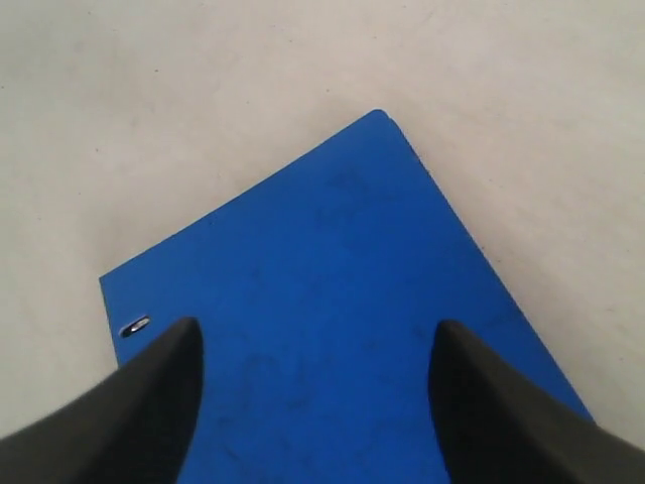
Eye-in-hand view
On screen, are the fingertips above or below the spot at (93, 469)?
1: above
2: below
1
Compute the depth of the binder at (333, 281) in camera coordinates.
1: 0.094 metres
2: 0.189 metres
2
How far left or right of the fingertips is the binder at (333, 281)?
0.006 metres to the right
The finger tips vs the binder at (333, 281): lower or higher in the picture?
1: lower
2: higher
1
